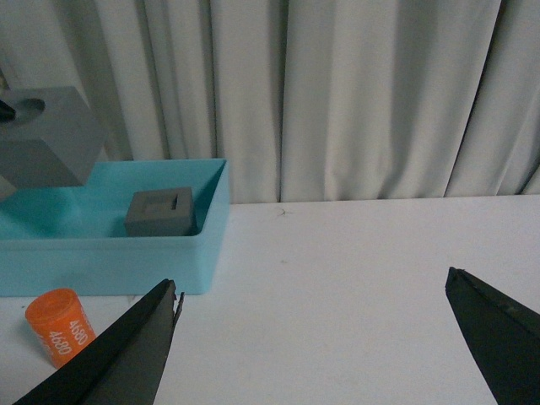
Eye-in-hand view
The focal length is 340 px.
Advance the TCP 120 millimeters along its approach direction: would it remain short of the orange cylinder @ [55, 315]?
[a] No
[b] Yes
b
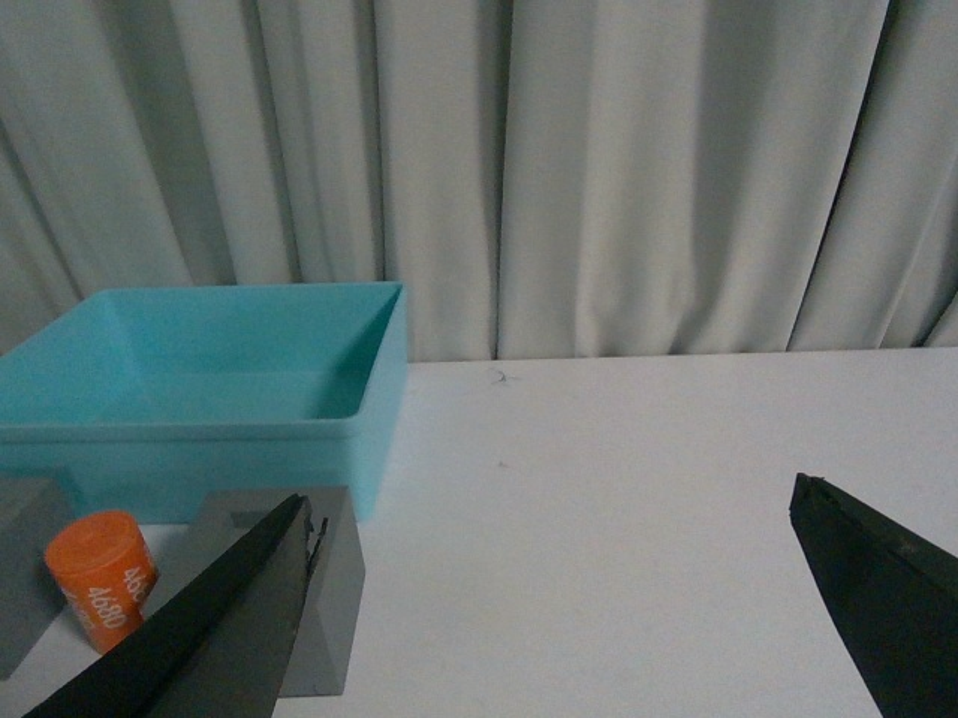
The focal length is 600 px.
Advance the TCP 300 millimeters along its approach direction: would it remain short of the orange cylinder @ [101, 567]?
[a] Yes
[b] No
b
